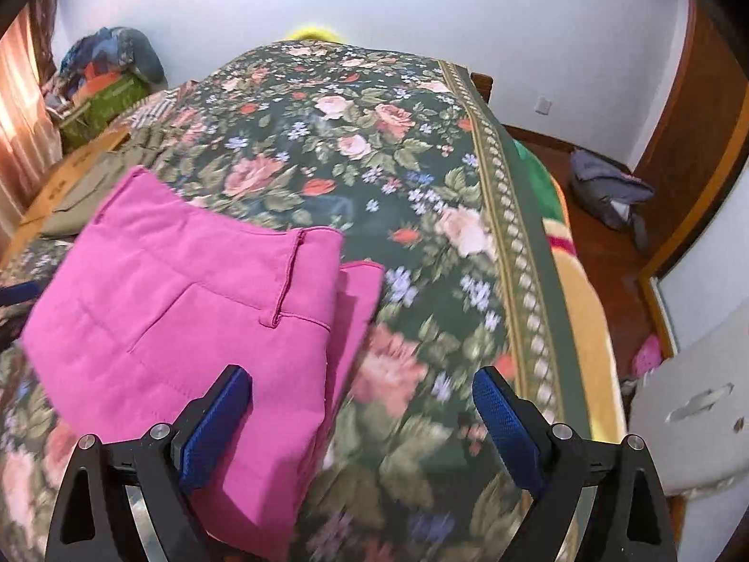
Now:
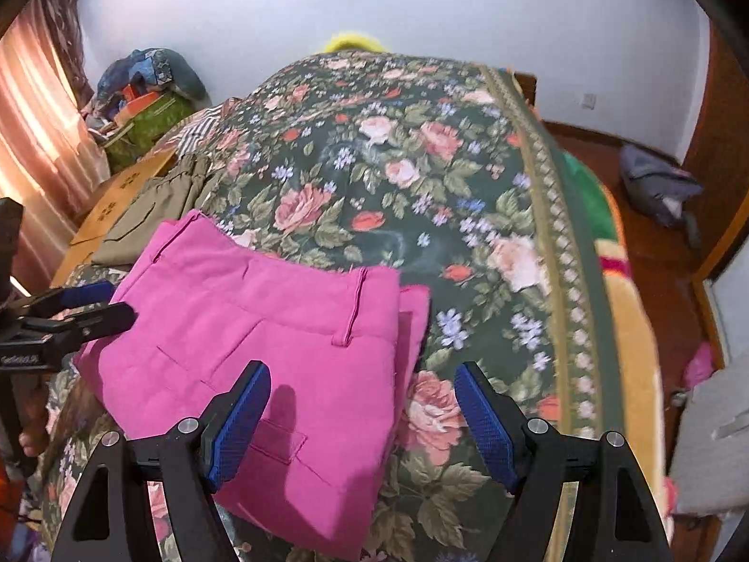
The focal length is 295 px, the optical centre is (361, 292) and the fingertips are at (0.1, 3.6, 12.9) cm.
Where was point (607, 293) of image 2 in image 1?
[555, 265]
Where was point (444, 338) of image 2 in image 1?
[393, 294]
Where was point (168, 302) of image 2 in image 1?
[101, 260]
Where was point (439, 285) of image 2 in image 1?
[387, 246]
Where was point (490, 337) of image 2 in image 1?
[440, 295]
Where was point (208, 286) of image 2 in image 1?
[143, 244]
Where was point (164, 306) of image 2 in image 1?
[96, 264]
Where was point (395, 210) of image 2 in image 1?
[345, 178]
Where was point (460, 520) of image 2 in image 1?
[426, 476]
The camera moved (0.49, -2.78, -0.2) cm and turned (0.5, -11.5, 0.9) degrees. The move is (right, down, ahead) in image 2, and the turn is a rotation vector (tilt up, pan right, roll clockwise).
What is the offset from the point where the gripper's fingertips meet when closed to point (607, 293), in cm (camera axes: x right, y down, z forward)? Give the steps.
In image 1: (555, 265)
Lens distortion: too large to triangulate
Depth by eye ≈ 18.7 cm
Right of the camera ≈ 21.1 cm
Down from the camera ≈ 0.1 cm
Offset = (right, down, depth) - fingertips = (21.1, 0.1, 18.7) - (0.1, 3.6, 12.9) = (21.0, -3.5, 5.8) cm
If I closed now, would that point be between the fingertips? no
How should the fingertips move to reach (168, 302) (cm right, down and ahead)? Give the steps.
In image 1: (101, 260)
Lens distortion: too large to triangulate
Depth by eye ≈ 15.7 cm
Right of the camera ≈ -12.1 cm
Down from the camera ≈ 0.6 cm
Offset = (right, down, depth) - fingertips = (-12.1, 0.6, 15.7) - (0.1, 3.6, 12.9) = (-12.2, -3.0, 2.8) cm
If I closed now, would that point be between the fingertips? no
